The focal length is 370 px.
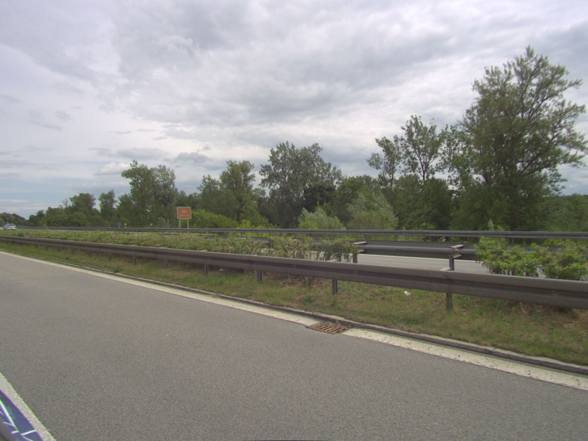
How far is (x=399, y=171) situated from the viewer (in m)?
59.0

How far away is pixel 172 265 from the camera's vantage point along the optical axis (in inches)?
429

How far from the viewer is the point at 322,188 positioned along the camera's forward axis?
63588 millimetres

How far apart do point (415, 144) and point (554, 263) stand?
5370 cm

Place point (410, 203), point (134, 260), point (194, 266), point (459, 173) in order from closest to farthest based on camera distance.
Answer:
point (194, 266)
point (134, 260)
point (459, 173)
point (410, 203)

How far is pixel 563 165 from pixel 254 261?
45061 millimetres

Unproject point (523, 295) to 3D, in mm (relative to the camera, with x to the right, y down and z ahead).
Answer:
(2694, 853, 4338)

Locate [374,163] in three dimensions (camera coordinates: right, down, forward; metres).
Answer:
(14.32, -9.82, 65.20)

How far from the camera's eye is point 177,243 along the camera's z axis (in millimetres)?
10793

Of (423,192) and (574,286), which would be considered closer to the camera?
(574,286)

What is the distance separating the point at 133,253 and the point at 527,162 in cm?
4252

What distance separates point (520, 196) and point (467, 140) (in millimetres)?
16460

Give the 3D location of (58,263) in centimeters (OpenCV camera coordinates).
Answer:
(-916, 162, 1416)

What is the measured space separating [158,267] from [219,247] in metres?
2.07

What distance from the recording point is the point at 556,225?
37.4 meters

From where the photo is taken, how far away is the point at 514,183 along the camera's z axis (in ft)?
123

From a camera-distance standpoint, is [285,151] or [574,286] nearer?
[574,286]

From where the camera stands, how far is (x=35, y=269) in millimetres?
12332

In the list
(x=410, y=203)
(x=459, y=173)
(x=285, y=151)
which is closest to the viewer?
(x=459, y=173)

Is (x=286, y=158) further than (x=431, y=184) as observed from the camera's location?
Yes

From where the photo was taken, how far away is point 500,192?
39811mm

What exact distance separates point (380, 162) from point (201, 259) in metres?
60.6

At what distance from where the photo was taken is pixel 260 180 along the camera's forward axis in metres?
71.5
